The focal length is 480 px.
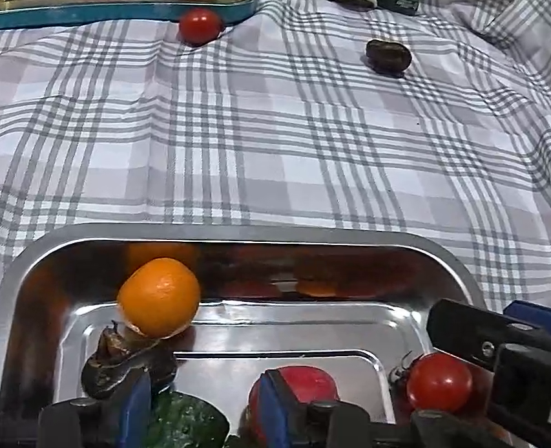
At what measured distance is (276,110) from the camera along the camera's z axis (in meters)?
0.355

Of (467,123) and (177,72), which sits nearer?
(177,72)

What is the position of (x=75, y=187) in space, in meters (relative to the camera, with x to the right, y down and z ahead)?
(-0.118, -0.023, 0.269)

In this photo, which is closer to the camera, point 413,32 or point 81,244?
point 81,244

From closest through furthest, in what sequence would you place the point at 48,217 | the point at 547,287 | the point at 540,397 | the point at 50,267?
the point at 540,397 < the point at 50,267 < the point at 48,217 < the point at 547,287

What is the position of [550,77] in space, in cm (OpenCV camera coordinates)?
(34.5, -18.5, 51.0)

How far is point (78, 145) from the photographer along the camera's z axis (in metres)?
0.293

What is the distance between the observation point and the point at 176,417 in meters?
0.166

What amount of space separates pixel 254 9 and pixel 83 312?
0.344 metres

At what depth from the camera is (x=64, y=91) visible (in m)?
0.326

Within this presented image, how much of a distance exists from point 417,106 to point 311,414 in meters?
0.354

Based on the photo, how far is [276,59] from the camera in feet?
1.345

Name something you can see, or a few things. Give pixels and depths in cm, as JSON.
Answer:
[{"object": "cherry tomato", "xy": [439, 382], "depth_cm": 22.4}, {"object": "loose tomato", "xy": [200, 26], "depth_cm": 39.1}, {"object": "teal tin tray", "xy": [100, 12], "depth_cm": 39.7}, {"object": "steel tray", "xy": [48, 261], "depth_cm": 22.4}, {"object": "red fruit", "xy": [307, 381], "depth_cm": 20.1}]

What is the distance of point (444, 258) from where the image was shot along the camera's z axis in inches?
10.71

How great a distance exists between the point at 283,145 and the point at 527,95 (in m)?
0.340

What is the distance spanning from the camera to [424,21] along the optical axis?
55.8 cm

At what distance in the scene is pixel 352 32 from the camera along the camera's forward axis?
47.8cm

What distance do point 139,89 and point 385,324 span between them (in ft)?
0.787
